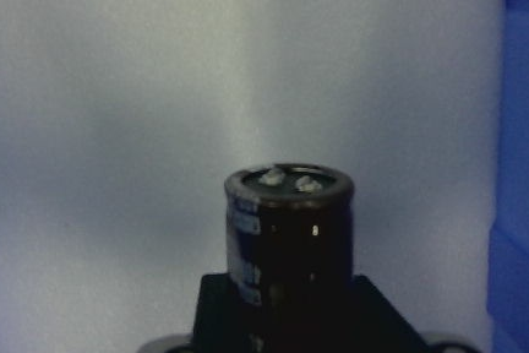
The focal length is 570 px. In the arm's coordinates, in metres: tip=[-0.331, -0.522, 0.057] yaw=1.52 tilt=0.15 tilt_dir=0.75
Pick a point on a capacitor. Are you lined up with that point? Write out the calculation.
Capacitor: at (289, 244)
Where the gripper would land: (267, 242)
Error right in the image ≈ -0.005 m, ignoring height (the point only appears right of the landing spot because of the viewpoint)
Error up in the image ≈ 0.034 m
Image right, in the arm's axes = (cos(yaw), sin(yaw)) = (cos(1.52), sin(1.52)) = (0.051, 0.999)
Image up, in the arm's axes = (-sin(yaw), cos(yaw)) = (-0.999, 0.051)
Move = error right × image right + error up × image up = -0.005 × (0.051, 0.999) + 0.034 × (-0.999, 0.051) = (-0.034, -0.003) m
Target = tip + move = (-0.331, -0.522) + (-0.034, -0.003) = (-0.365, -0.525) m
Length of the move = √((-0.034)² + (-0.003)²) = 0.034 m
Lined up (within 0.02 m)? 0.034 ≥ 0.02, so no
